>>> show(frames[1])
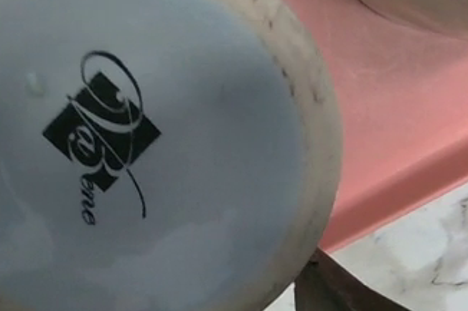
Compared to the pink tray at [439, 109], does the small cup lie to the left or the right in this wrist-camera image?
Left.

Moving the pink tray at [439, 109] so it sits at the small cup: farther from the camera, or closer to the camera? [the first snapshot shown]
Closer.

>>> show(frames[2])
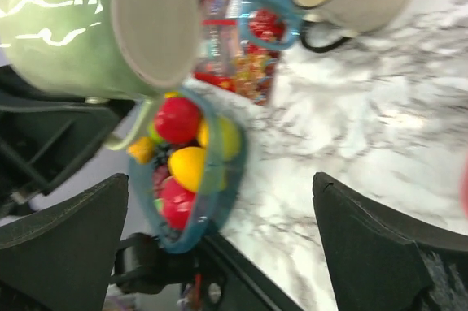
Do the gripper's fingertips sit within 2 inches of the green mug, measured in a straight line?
Nope.

